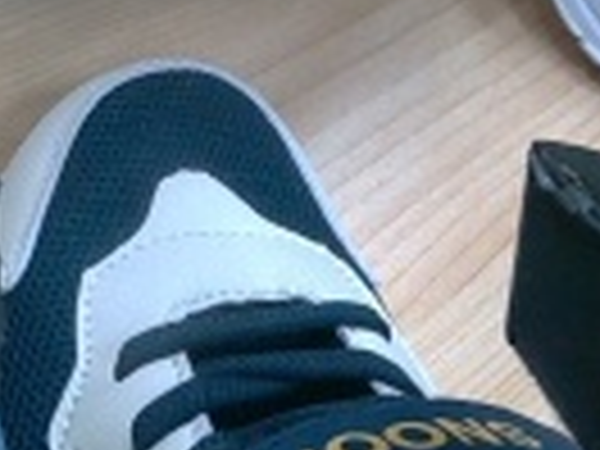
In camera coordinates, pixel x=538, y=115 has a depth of 12 inches.
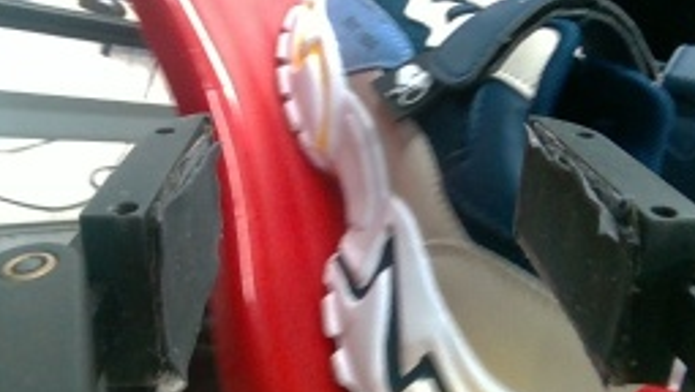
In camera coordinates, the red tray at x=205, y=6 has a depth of 8 inches.
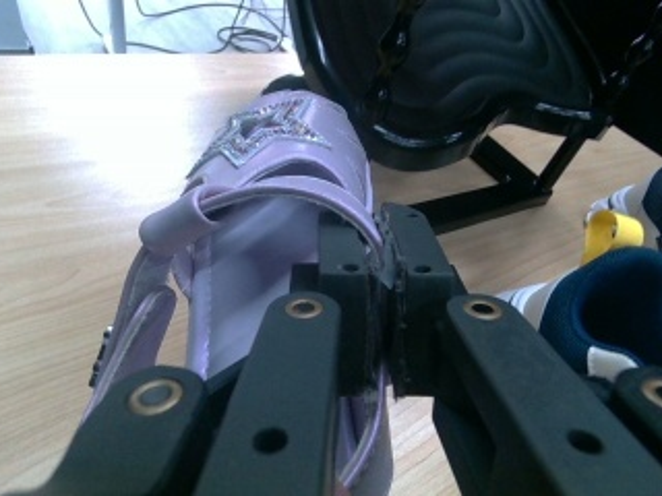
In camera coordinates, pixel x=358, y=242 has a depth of 4 inches.
